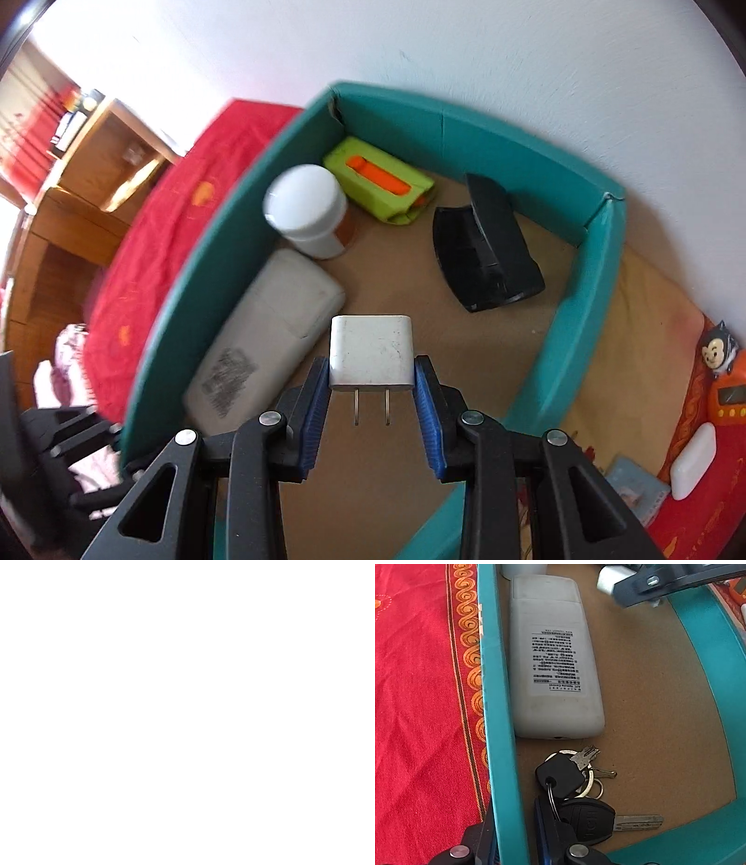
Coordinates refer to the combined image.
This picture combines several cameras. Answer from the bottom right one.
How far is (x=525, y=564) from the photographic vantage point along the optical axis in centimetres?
18.0

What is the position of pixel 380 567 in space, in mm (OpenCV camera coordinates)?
(-207, -201, 201)

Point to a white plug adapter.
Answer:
(610,579)

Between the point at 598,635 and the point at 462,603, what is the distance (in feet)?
0.396

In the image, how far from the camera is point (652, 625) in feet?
0.704

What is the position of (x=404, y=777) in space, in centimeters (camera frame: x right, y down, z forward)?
(-10.1, 3.9, 13.0)

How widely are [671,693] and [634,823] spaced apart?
0.109 metres

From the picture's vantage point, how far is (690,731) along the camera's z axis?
0.588 feet

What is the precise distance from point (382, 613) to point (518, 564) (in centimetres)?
13.5

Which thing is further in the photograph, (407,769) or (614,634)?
(614,634)

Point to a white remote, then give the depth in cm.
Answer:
[554, 660], 14.8 cm

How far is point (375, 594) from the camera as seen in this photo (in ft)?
0.598

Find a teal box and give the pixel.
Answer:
(724,680)

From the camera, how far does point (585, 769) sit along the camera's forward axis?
140mm

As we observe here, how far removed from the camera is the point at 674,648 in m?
0.211

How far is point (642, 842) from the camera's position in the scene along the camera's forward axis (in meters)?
0.138

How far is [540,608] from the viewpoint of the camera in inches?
6.40

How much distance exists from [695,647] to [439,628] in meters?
0.240

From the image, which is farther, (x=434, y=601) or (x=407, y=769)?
(x=434, y=601)
